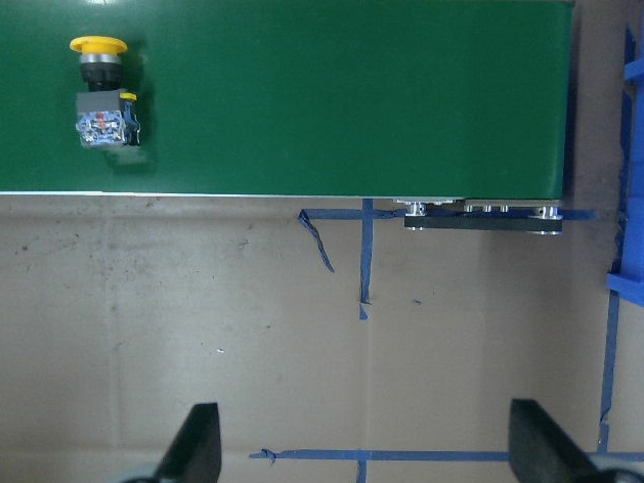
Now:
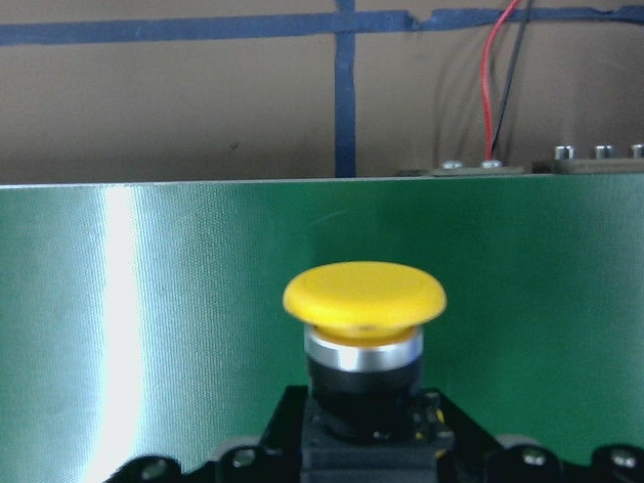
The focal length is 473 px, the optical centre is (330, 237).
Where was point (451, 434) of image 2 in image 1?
on the gripper
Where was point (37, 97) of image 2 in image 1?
out of view
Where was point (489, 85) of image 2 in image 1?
out of view
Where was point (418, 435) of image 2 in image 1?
on the gripper
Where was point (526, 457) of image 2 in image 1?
on the gripper
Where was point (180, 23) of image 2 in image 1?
out of view
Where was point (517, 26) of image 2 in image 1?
out of view
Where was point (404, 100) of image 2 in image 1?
out of view
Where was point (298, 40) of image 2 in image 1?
out of view
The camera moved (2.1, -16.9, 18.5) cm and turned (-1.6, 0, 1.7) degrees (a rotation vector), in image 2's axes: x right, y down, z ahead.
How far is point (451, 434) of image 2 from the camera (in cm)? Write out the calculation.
Match in image 1: it moves with the camera, so can't triangulate
Estimated depth ≈ 11.8 cm
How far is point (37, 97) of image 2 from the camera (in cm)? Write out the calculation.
Match in image 1: out of view, so can't triangulate
Estimated depth ≈ 23.8 cm
